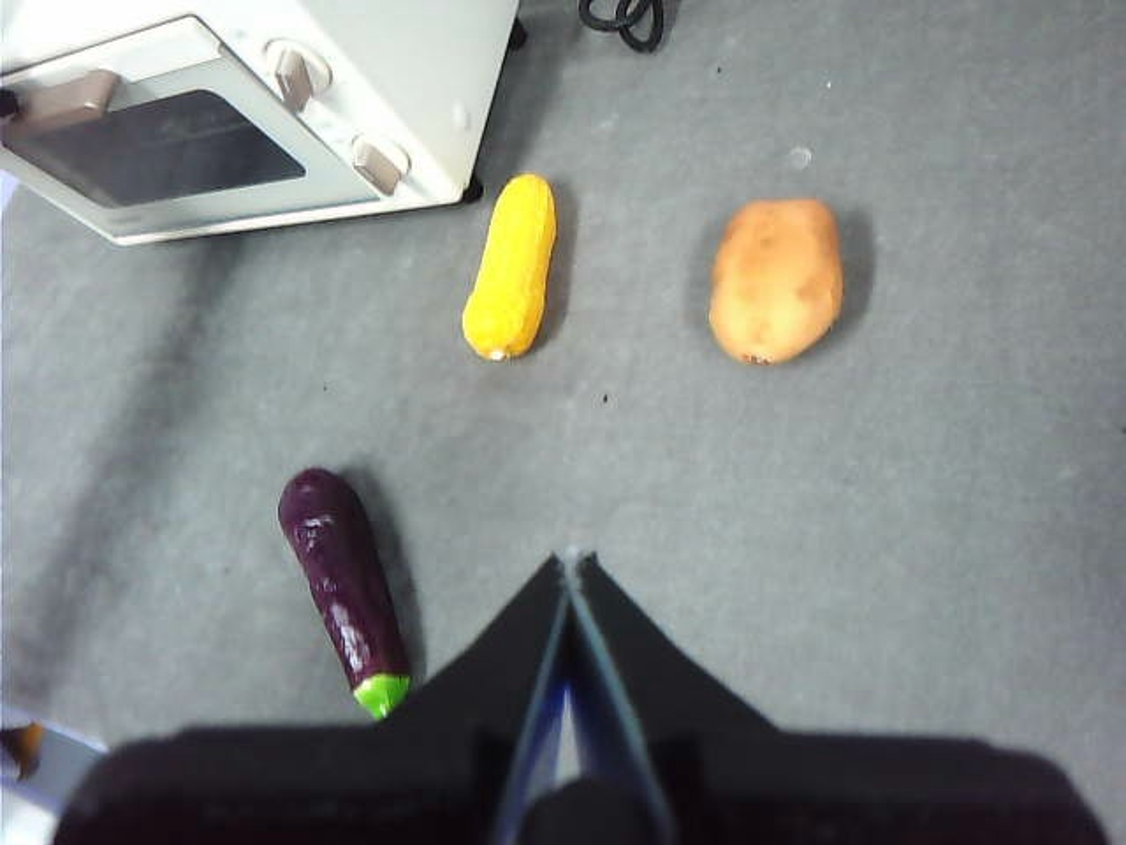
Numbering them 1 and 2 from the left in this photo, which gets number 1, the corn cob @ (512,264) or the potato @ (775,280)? the corn cob
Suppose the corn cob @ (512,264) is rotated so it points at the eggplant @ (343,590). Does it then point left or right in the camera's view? left
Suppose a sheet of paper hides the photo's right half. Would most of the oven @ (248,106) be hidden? no
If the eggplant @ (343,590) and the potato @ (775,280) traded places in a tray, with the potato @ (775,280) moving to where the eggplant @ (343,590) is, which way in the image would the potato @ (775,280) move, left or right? left
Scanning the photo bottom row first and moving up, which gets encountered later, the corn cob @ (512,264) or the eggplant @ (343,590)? the corn cob
